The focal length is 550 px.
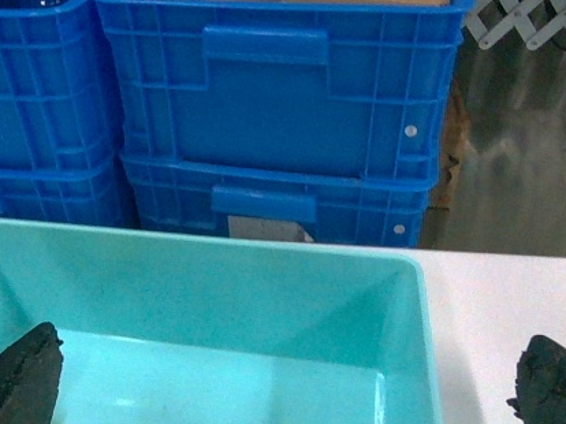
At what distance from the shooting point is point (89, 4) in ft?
1.56

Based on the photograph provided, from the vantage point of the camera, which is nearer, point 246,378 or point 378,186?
point 246,378

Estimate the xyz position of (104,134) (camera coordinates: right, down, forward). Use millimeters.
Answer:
(-178, -77, 535)

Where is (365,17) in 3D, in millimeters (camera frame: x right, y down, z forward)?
(65, -154, 442)

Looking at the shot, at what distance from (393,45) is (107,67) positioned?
26.8 centimetres

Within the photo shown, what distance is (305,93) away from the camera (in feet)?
1.60

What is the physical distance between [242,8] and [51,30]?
0.16m

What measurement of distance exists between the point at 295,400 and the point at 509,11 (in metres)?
1.13

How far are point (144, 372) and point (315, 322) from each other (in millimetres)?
129

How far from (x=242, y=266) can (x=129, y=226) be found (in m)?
0.29

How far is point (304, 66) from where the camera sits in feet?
1.55

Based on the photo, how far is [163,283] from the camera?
1.247ft

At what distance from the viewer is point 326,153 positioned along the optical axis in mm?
519

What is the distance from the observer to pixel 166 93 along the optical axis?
0.50 metres

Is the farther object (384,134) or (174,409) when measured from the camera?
(384,134)

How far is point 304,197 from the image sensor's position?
0.53 m

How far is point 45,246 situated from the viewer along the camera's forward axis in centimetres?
37.5

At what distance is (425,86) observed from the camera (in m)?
0.47

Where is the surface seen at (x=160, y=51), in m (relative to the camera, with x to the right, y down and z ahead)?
(-0.108, -0.142, 0.479)

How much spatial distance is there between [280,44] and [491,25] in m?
0.97

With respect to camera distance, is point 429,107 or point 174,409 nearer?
point 174,409
